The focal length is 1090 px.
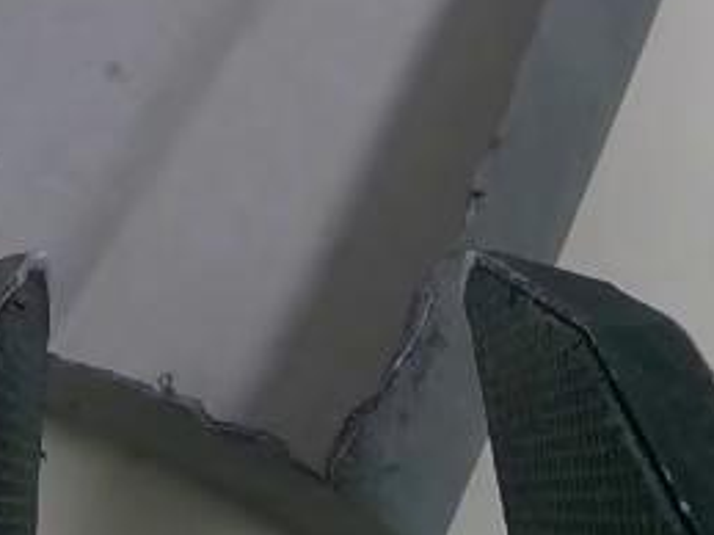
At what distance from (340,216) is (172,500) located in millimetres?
52

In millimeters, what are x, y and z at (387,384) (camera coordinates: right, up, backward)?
(3, -12, -118)

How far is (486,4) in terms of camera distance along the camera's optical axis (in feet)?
0.64

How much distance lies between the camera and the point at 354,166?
0.18 metres

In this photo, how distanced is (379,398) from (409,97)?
7.8 cm

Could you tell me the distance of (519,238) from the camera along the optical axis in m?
0.14

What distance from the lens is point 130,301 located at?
0.528ft

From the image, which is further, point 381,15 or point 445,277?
point 381,15

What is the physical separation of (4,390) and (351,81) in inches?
4.62

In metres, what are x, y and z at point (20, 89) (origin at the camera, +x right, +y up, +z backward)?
(-0.055, 0.029, -0.173)

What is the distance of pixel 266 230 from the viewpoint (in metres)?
0.17

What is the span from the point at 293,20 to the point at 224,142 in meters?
0.03

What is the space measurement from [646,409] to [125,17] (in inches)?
5.38

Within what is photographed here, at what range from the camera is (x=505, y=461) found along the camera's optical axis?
0.10 meters

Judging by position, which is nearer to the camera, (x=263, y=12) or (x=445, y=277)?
(x=445, y=277)

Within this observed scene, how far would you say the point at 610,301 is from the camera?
3.55 inches

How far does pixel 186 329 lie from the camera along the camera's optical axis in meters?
0.16

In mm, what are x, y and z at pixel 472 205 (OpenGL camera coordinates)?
(14, 8, -137)

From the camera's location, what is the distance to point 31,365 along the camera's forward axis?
0.09m

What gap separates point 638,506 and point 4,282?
0.05 meters
